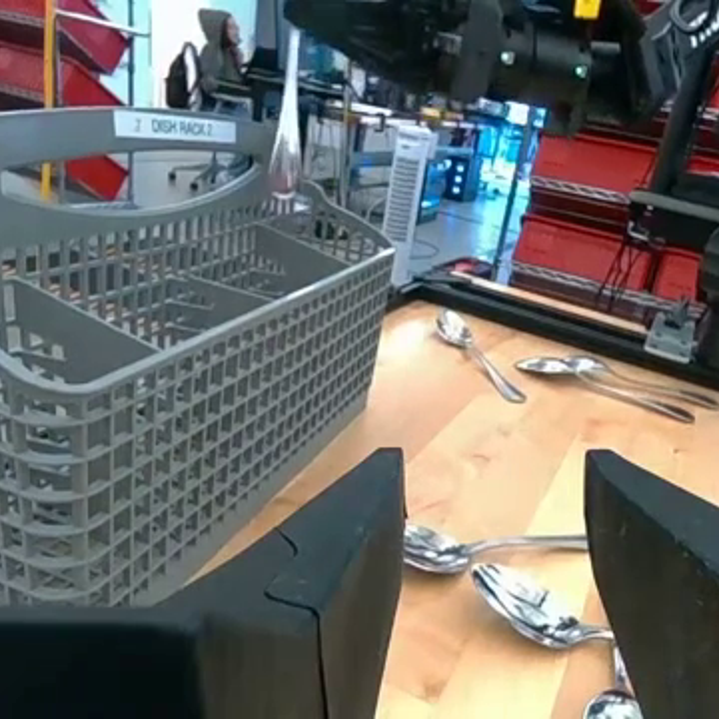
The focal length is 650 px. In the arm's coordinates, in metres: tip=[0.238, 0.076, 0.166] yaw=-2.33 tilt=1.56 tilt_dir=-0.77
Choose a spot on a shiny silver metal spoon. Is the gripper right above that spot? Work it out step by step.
Shiny silver metal spoon: at (540, 618)
Where the gripper would land: below the picture
Offset right in the picture ≈ 0.067 m
Offset up in the picture ≈ 0.166 m
Picture right, in the arm's axes = (cos(yaw), sin(yaw)) = (cos(-2.33), sin(-2.33)) = (-0.688, -0.725)
Picture up, in the arm's axes = (-sin(yaw), cos(yaw)) = (0.725, -0.688)
Move = offset right × picture right + offset up × picture up = 0.067 × (-0.688, -0.725) + 0.166 × (0.725, -0.688) = (0.074, -0.163) m
Target = tip + move = (0.238, 0.076) + (0.074, -0.163) = (0.312, -0.087) m
Distance to move = √(0.074² + (-0.163)²) = 0.179 m
Lined up (within 0.02 m)? 0.179 ≥ 0.02, so no
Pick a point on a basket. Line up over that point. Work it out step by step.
Basket: at (64, 486)
Where the gripper would land: below the picture
Offset right in the picture ≈ -0.137 m
Offset up in the picture ≈ 0.110 m
Picture right, in the arm's axes = (cos(yaw), sin(yaw)) = (cos(-2.33), sin(-2.33)) = (-0.688, -0.725)
Picture up, in the arm's axes = (-sin(yaw), cos(yaw)) = (0.725, -0.688)
Move = offset right × picture right + offset up × picture up = -0.137 × (-0.688, -0.725) + 0.110 × (0.725, -0.688) = (0.174, 0.024) m
Target = tip + move = (0.238, 0.076) + (0.174, 0.024) = (0.412, 0.100) m
Distance to move = √(0.174² + 0.024²) = 0.176 m
Lined up to begin with (within 0.02 m)? 0.176 ≥ 0.02, so no
